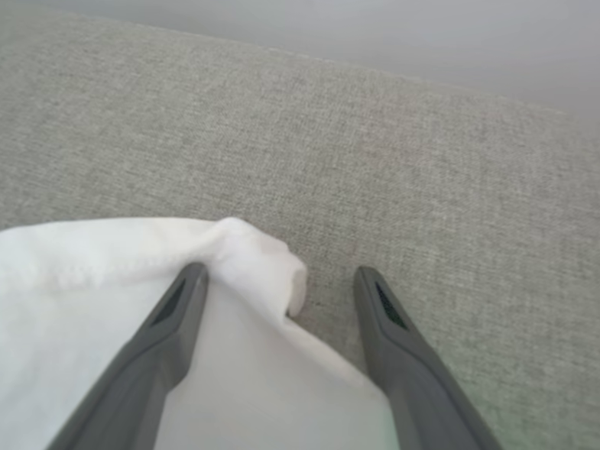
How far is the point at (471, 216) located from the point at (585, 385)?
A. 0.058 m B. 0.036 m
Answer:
A
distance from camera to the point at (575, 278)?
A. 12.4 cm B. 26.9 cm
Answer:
A
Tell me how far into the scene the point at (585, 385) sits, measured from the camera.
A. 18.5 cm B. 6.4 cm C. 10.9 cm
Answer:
C
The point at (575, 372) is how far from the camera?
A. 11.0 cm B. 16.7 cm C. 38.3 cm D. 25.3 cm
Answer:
A
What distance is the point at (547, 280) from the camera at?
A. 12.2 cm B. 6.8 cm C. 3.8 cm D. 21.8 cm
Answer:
A
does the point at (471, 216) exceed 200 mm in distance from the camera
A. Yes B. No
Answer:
B
